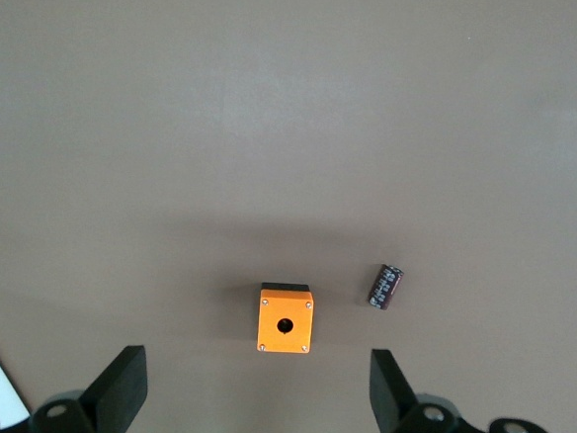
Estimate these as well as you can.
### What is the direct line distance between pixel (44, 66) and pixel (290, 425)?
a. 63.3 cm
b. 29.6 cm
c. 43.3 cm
a. 63.3 cm

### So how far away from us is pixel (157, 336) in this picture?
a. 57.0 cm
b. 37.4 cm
a. 57.0 cm

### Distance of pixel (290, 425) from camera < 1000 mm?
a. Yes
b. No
a. Yes

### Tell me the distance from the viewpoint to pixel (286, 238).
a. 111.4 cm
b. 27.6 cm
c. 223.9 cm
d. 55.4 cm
d. 55.4 cm

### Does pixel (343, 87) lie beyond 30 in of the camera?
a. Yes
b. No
b. No

